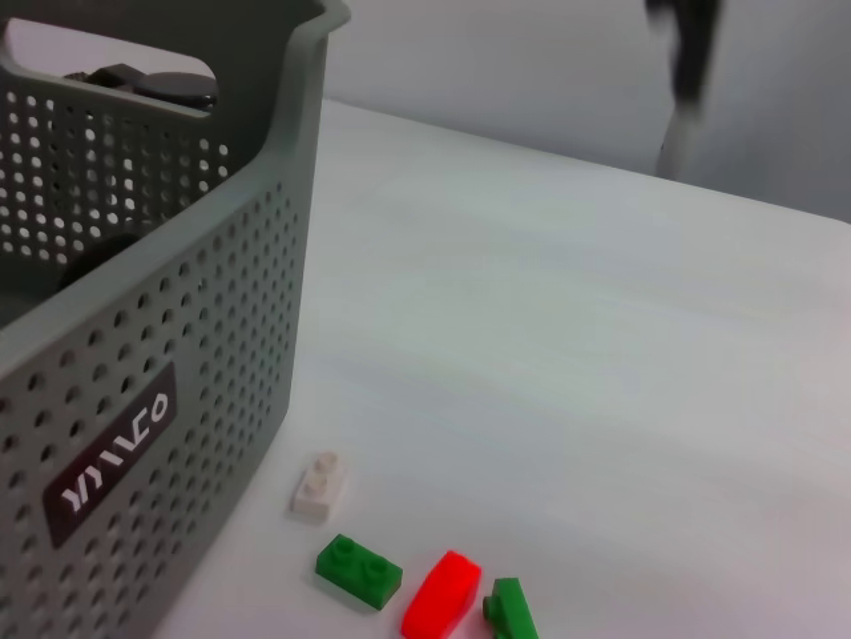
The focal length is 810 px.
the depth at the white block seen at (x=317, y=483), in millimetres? Approximately 350 millimetres.
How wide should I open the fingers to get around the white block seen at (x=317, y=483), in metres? Approximately 0.017 metres.
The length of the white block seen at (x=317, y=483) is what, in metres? Approximately 0.032 metres.
